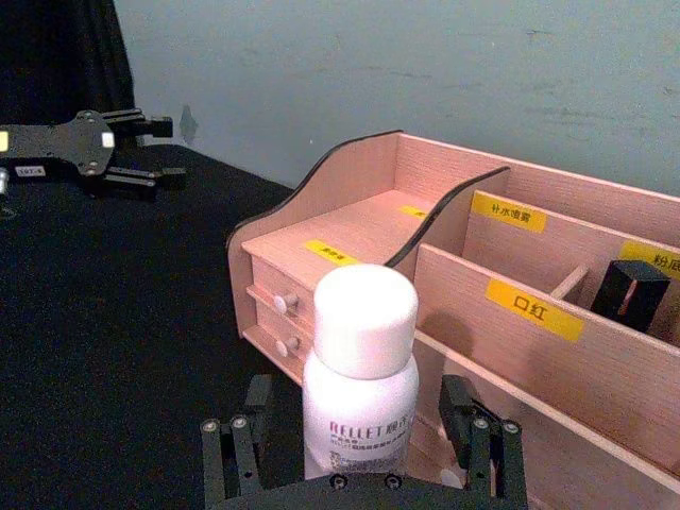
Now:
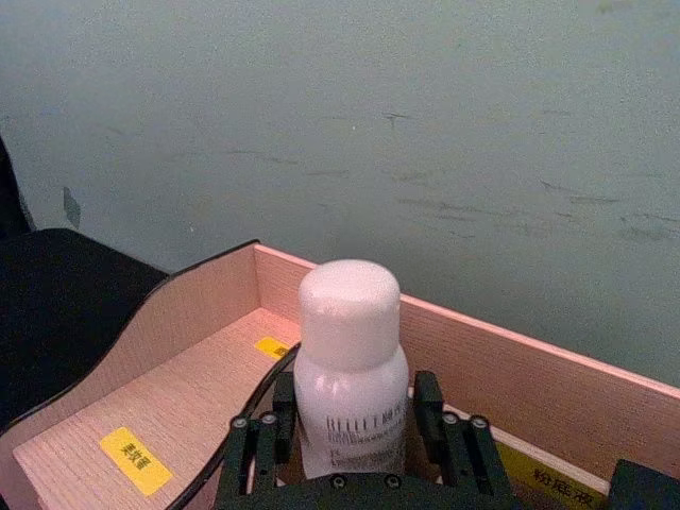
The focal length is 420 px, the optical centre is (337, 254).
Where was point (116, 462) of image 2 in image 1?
[321, 255]
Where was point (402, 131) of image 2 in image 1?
[539, 45]
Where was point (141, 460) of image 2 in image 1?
[339, 256]
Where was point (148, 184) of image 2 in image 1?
[273, 100]
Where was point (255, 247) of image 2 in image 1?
[400, 134]
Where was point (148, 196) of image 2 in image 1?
[271, 111]
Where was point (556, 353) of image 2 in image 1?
[671, 198]
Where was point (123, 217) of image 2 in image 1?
[240, 132]
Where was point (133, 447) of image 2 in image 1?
[329, 249]
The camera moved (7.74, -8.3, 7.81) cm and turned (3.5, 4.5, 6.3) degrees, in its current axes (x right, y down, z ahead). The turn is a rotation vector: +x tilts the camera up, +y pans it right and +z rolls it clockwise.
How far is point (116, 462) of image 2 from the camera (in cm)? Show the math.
Match in image 1: (321, 255)
Lens distortion: small
With the camera's turn undone = (321, 255) rotated by (-3.5, -4.5, -6.3) degrees = (289, 284)
Shift in y = 284 - 462 = -178 px
Pixels from centre = 284 - 254 = 30 px
Depth = (focal length * move down - pixels from centre * move ahead) / shift = (420 * (-8.3) - 30 * 7.81) / (-178) = (-3486 - 234.3) / (-178) = -3720.3 / (-178) = 20.9 cm
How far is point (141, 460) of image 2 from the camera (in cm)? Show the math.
Match in image 1: (339, 256)
Lens distortion: small
With the camera's turn undone = (339, 256) rotated by (-3.5, -4.5, -6.3) degrees = (308, 283)
Shift in y = 283 - 460 = -177 px
Pixels from centre = 283 - 254 = 29 px
Depth = (focal length * move down - pixels from centre * move ahead) / shift = (420 * (-8.3) - 29 * 7.81) / (-177) = (-3486 - 226.49) / (-177) = -3712.49 / (-177) = 21.0 cm
